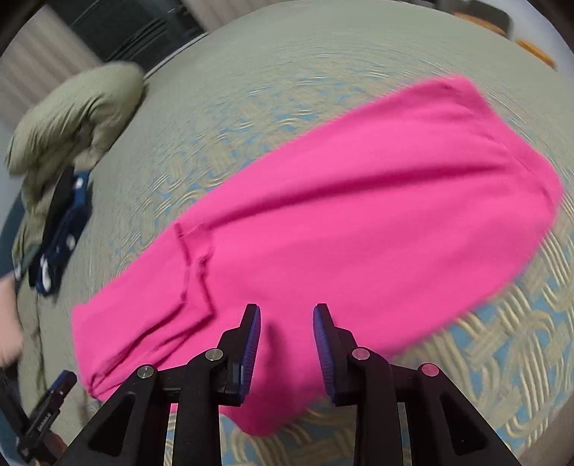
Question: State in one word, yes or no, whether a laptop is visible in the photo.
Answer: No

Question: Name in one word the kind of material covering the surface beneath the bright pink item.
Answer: Fabric

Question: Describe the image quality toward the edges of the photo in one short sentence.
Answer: The edges look blurred and streaked.

Question: The point at column 452, row 204 is it farther from camera than the point at column 192, row 285?
Answer: no

Question: Which has more distance from the camera: the point at column 361, row 252 or the point at column 274, row 241?
Answer: point at column 274, row 241

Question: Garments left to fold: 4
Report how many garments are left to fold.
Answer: 4 garments

